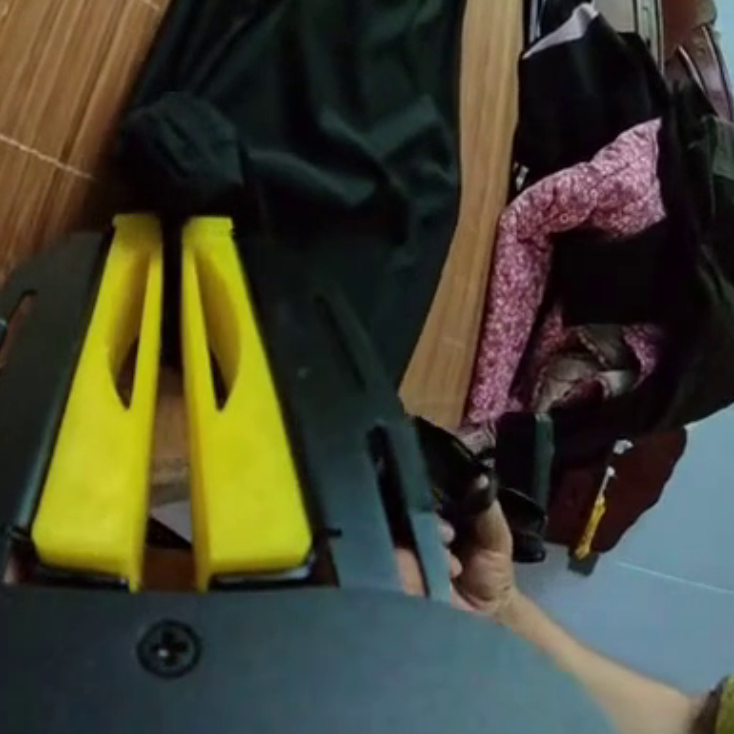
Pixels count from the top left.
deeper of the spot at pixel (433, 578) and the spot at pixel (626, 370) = the spot at pixel (626, 370)
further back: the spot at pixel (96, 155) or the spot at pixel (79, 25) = the spot at pixel (96, 155)
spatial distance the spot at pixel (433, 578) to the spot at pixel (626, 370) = 97.2 cm
